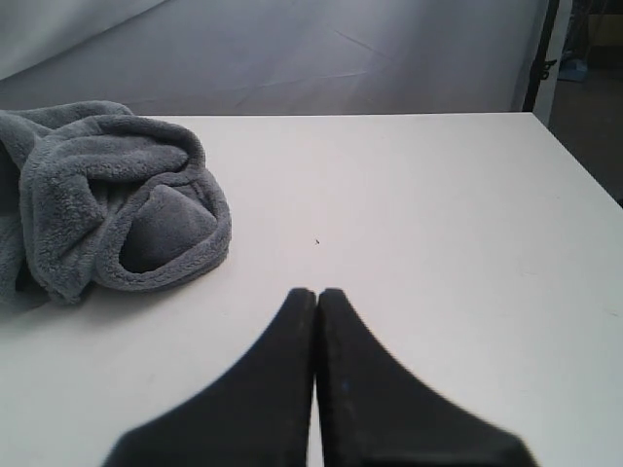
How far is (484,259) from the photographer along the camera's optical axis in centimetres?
42.1

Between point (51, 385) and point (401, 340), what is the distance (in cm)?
23.4

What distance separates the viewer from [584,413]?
0.30 m

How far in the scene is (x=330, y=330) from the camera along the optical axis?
0.307 ft

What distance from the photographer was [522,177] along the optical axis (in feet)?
1.77

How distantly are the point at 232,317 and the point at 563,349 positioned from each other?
23.7cm

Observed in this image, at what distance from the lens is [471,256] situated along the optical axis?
42.3 cm

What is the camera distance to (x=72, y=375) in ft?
1.04

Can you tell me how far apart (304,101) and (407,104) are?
0.24 meters

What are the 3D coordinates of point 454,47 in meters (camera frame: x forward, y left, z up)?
(1.060, -0.315, 0.367)

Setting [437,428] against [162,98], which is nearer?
[437,428]

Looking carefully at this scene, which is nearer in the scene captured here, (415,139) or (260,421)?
(260,421)

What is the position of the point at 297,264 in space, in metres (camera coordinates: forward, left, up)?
(0.412, 0.011, -0.043)

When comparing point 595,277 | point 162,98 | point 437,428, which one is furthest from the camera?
point 162,98

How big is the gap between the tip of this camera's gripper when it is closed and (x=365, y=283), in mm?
277

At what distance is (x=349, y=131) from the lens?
2.103 feet

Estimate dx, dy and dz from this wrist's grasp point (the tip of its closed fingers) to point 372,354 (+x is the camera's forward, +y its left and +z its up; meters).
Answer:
(-0.036, -0.009, 0.009)

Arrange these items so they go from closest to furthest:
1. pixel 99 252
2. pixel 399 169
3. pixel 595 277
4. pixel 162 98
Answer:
pixel 99 252 → pixel 595 277 → pixel 399 169 → pixel 162 98

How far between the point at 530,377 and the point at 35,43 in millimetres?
1112

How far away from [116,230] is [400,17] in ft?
2.85

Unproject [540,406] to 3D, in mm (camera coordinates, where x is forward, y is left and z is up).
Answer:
(301, -143, -119)

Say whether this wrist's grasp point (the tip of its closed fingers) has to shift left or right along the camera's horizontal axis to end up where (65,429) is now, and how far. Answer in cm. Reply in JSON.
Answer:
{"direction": "left", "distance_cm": 14.5}

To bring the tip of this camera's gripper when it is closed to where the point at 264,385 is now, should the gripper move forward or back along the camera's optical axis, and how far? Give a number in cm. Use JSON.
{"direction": "back", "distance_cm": 4.8}

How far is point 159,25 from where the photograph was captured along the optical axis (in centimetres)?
104.0

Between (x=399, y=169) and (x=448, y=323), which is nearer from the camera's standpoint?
(x=448, y=323)

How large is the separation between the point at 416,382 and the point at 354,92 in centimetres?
109.3

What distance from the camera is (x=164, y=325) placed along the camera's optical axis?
0.35 m
